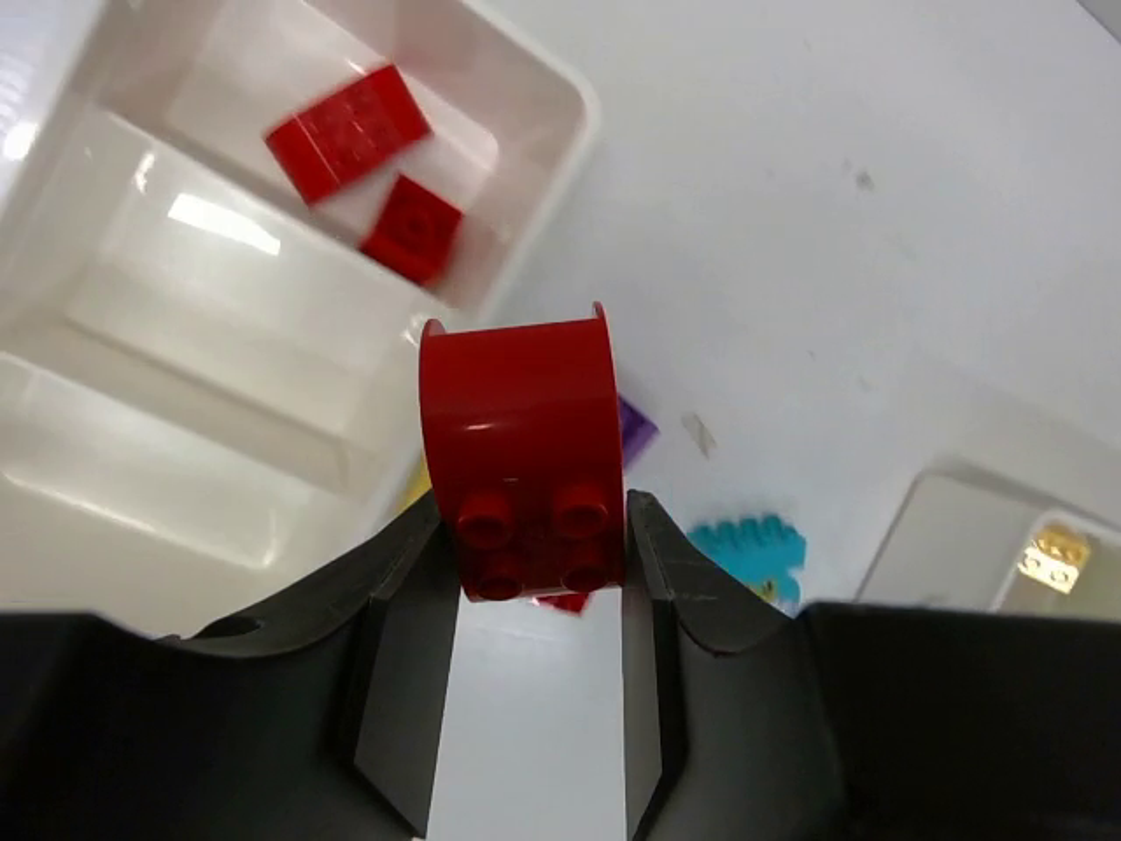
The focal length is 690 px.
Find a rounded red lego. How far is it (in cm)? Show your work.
Pixel: (519, 402)
Edges: (428, 465), (620, 445)
Size in pixels = √((620 - 428)² + (465 - 445)²) = 193 px
Physical size ≈ 3.3 cm
Distance = focal length · physical size / size in pixels = 690 · 3.3 / 193 = 11.8 cm
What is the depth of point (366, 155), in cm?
27.5
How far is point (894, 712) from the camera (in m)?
0.031
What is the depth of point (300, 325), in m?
0.305
